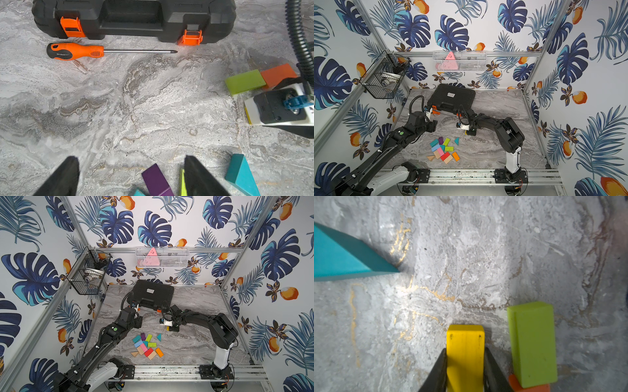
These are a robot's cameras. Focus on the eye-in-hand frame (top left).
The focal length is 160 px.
**Question:** Is the surface at <120, 130> further away from the camera than the surface at <266, 63>? Answer yes or no.
**Answer:** no

**Question:** What distance is the surface at <92, 112> from the camera at? Answer in a sentence.
**Answer:** The camera is separated from the surface at <92, 112> by 29.2 cm.

**Question:** The surface at <37, 177>: more than 10 cm from the lens or not? Answer yes or no.
**Answer:** yes

**Question:** Estimate the distance from the camera to the surface at <125, 190>. Answer in a sentence.
**Answer:** The distance between the camera and the surface at <125, 190> comes out to 27.3 cm.

**Question:** How far into the scene is the surface at <98, 4>, counting from the camera? Answer in a sentence.
**Answer:** The camera depth at the surface at <98, 4> is 26.4 cm.

**Question:** distance camera the surface at <255, 28>
Answer in a sentence.
**Answer:** Looking through the camera, the surface at <255, 28> is about 37.6 cm away.

